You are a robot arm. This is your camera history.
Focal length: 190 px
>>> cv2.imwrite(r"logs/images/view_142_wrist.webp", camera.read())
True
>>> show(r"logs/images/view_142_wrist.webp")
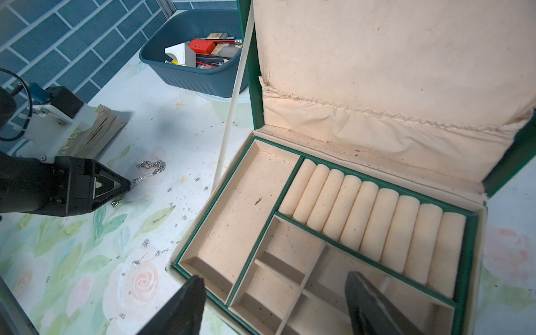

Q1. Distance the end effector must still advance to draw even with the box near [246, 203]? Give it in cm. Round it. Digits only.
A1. 11

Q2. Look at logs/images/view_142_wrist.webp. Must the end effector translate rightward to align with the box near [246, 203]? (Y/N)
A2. N

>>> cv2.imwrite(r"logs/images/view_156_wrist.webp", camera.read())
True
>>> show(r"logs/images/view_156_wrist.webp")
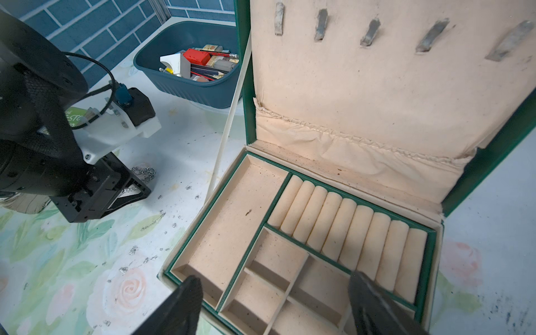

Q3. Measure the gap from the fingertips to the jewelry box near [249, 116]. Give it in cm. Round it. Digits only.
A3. 19

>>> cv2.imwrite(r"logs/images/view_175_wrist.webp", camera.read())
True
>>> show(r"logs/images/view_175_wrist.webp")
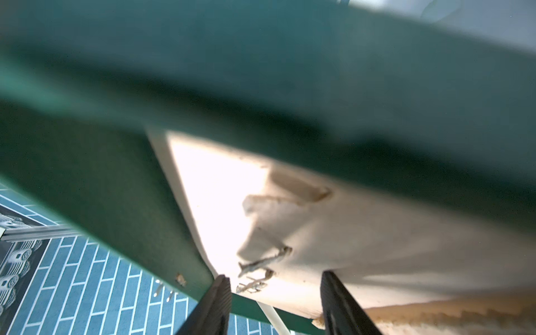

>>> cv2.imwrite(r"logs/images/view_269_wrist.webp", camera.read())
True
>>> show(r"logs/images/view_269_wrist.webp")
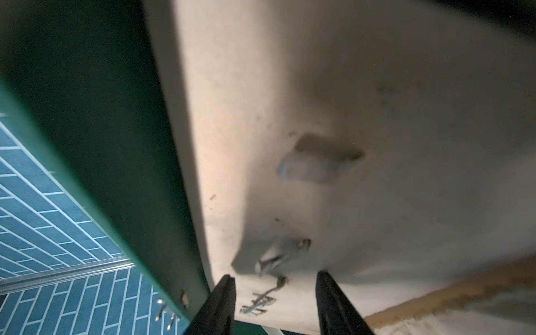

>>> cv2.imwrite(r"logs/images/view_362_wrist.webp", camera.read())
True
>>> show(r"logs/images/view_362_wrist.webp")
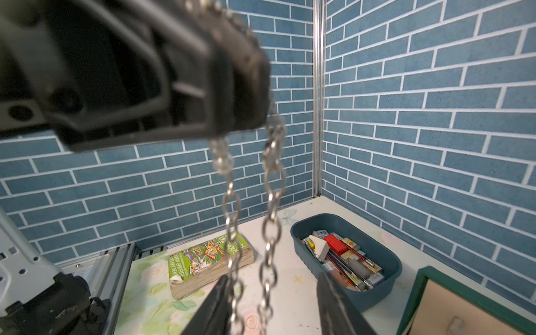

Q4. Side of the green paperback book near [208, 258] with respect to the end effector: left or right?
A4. left

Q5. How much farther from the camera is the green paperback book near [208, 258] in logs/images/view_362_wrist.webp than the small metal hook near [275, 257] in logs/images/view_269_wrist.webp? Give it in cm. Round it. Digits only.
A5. 39

